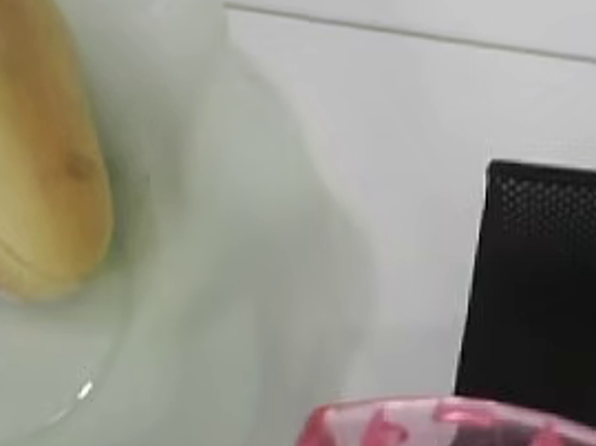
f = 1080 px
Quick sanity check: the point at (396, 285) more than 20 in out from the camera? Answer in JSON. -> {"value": false}
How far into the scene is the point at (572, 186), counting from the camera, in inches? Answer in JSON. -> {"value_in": 8.8}
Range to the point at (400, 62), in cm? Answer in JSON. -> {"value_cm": 37.2}
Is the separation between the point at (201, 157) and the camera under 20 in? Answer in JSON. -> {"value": true}
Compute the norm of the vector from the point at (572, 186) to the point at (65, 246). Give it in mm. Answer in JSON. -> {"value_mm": 161}
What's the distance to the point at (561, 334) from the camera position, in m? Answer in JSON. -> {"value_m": 0.306}
